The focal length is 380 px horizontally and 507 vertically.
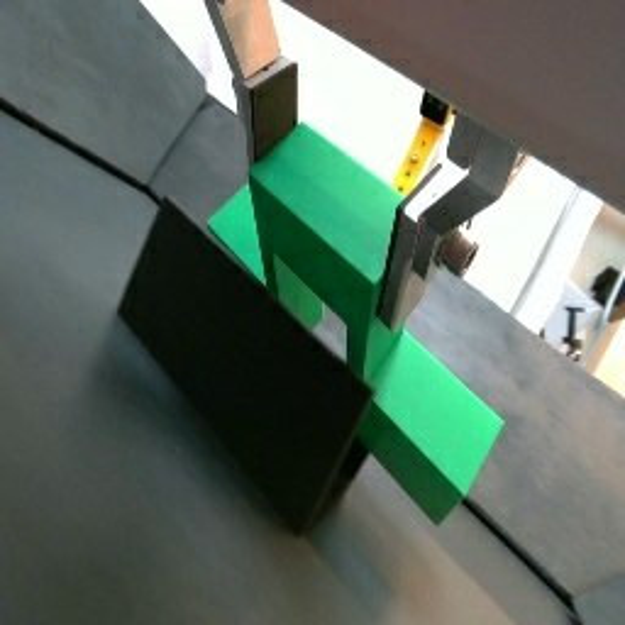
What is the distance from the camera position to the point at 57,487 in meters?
0.090

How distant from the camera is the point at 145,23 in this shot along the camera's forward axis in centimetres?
51.8

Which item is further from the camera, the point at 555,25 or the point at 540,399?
the point at 540,399

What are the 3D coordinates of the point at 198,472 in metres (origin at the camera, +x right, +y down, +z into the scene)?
(-0.036, 0.040, 0.130)

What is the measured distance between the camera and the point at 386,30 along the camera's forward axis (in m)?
0.070

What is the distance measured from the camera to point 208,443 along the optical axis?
14.8 cm

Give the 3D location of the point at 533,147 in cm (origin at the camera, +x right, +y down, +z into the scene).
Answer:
(3.7, -2.0, 6.1)

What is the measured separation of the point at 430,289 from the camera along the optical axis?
17.76 inches

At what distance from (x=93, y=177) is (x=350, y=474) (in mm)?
344

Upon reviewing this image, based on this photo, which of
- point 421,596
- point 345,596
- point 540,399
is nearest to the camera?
point 345,596

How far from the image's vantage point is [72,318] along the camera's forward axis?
5.99 inches

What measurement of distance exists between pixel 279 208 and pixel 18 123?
33.9 cm

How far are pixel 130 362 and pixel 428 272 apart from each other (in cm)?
11.8

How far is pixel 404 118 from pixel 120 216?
43.7 centimetres

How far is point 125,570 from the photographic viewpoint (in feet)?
0.280

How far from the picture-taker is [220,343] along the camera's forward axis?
0.159 meters

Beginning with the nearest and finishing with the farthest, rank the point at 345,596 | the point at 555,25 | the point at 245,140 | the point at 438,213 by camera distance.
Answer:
the point at 555,25
the point at 438,213
the point at 345,596
the point at 245,140

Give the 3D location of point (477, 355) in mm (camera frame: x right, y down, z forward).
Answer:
(184, 32, 406)

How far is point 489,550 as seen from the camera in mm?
274

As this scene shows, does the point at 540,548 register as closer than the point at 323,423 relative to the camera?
No

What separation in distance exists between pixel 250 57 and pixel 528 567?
345mm

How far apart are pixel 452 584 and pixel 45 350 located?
0.197 metres

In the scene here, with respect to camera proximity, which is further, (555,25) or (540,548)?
(540,548)
